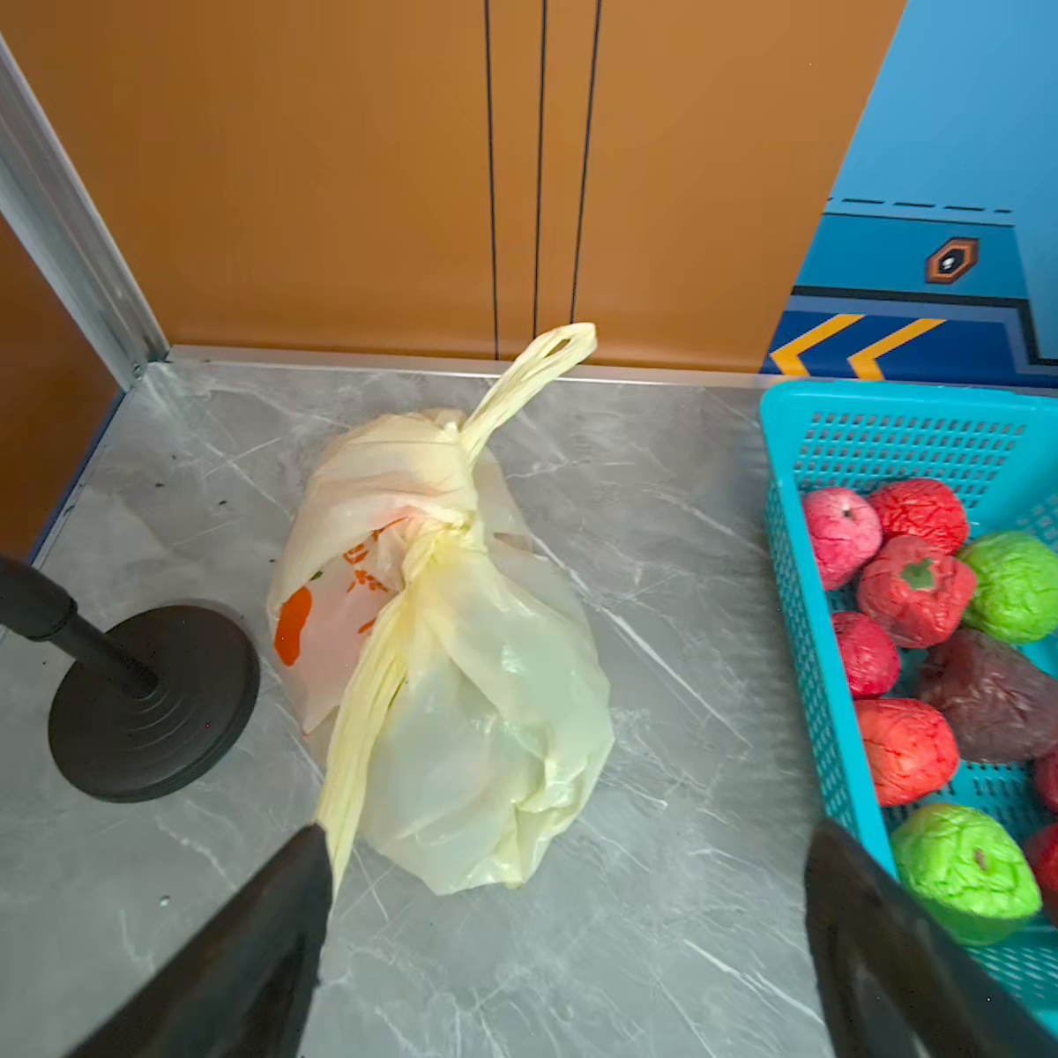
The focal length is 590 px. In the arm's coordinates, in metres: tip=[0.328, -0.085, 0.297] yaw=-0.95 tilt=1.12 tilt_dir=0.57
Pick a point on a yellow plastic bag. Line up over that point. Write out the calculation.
Yellow plastic bag: at (471, 698)
Going straight down, the gripper lands at: (524, 960)
Error right in the image ≈ -0.033 m
Error up in the image ≈ 0.091 m
Image right, in the arm's axes = (cos(yaw), sin(yaw)) = (cos(-0.95), sin(-0.95)) = (0.582, -0.813)
Image up, in the arm's axes = (-sin(yaw), cos(yaw)) = (0.813, 0.582)
Move = error right * image right + error up * image up = -0.033 * (0.582, -0.813) + 0.091 * (0.813, 0.582) = (0.055, 0.080) m
New position = tip + move = (0.328, -0.085) + (0.055, 0.080) = (0.383, -0.005) m
Length of the move = sqrt(0.055^2 + 0.080^2) = 0.097 m
Lined up already (within 0.02 m)? 0.097 >= 0.02, so no
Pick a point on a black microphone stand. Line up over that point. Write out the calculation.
Black microphone stand: at (149, 707)
Going straight down, the gripper lands at: (524, 960)
Error right in the image ≈ -0.232 m
Error up in the image ≈ 0.117 m
Image right, in the arm's axes = (cos(yaw), sin(yaw)) = (cos(-0.95), sin(-0.95)) = (0.582, -0.813)
Image up, in the arm's axes = (-sin(yaw), cos(yaw)) = (0.813, 0.582)
Move = error right * image right + error up * image up = -0.232 * (0.582, -0.813) + 0.117 * (0.813, 0.582) = (-0.040, 0.257) m
New position = tip + move = (0.328, -0.085) + (-0.040, 0.257) = (0.288, 0.172) m
Length of the move = sqrt((-0.040)^2 + 0.257^2) = 0.260 m
Lined up already (within 0.02 m)? 0.260 >= 0.02, so no
